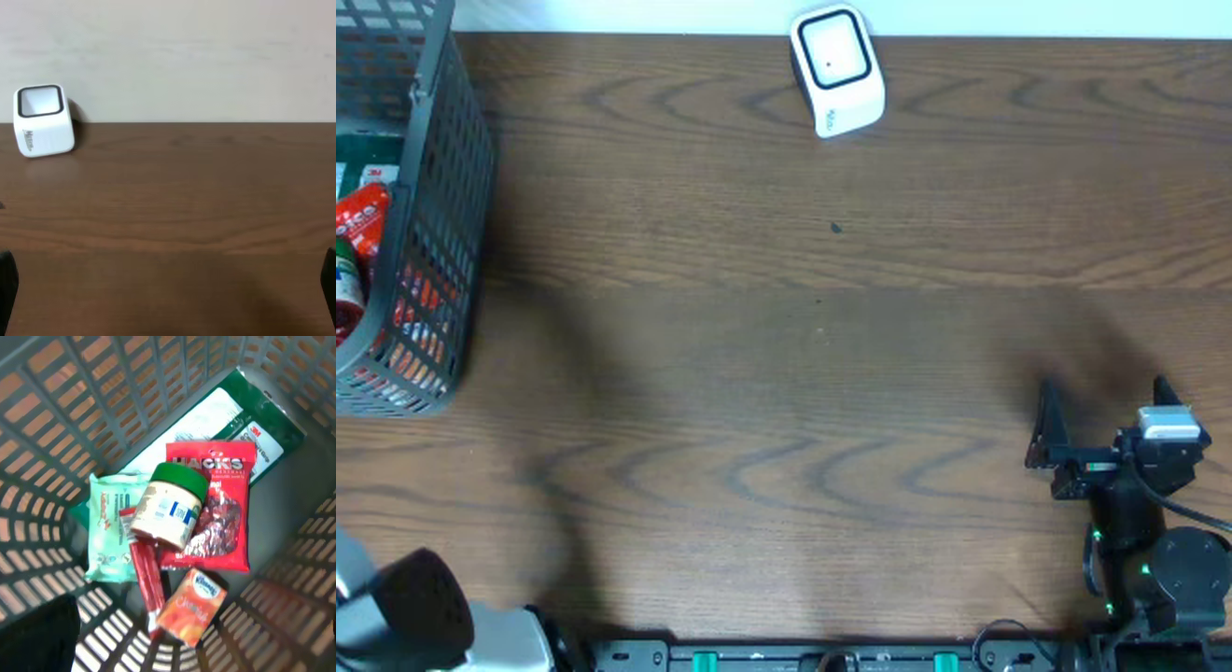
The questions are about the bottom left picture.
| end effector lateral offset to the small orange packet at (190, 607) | left by 16 mm |
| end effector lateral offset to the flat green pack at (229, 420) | right by 34 mm |
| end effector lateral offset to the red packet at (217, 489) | right by 14 mm |
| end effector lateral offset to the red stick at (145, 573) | left by 70 mm |
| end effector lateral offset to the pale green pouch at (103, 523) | left by 121 mm |
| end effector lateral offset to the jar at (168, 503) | left by 38 mm |
